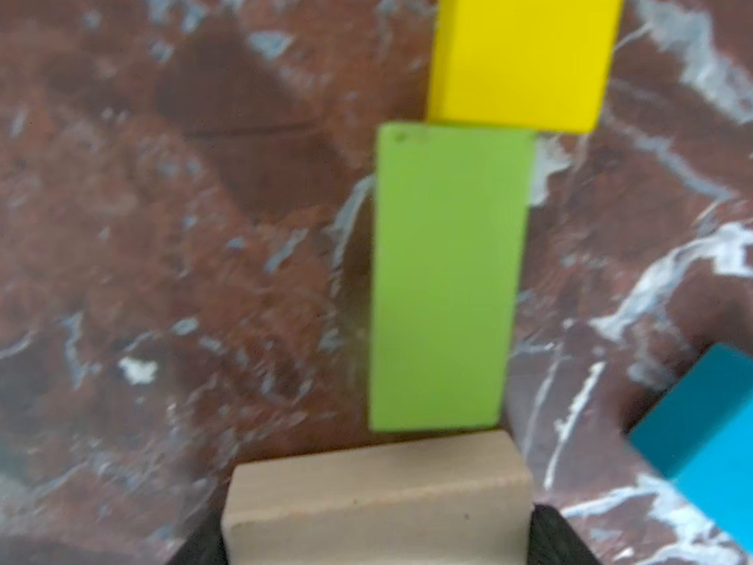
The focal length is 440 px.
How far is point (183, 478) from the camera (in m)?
0.094
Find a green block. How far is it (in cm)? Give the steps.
Pixel: (454, 175)
Edges: (445, 428), (456, 127)
Apparent span = sqrt((456 - 445)**2 + (428 - 127)**2) = 301 px
Real span ~ 4.9 cm
Depth = focal length * real span / apparent span = 440 * 4.9 / 301 = 7.2 cm
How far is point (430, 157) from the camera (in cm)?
6.8
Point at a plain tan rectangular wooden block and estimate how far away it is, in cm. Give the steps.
Pixel: (375, 532)
Edges: (228, 555), (532, 506)
Apparent span = sqrt((532 - 228)**2 + (555 - 506)**2) = 308 px
Real span ~ 5.8 cm
Depth = focal length * real span / apparent span = 440 * 5.8 / 308 = 8.3 cm
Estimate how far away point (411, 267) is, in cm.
7.3
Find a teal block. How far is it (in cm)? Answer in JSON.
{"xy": [731, 436], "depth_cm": 9.0}
